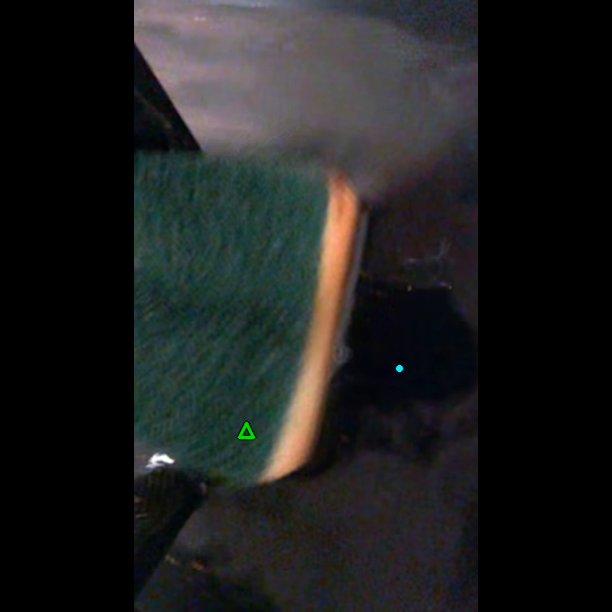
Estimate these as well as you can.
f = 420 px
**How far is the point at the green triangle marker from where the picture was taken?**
Approx. 8 cm.

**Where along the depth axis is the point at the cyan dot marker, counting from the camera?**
Approx. 9 cm.

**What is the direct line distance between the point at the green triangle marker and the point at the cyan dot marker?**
Approx. 4 cm.

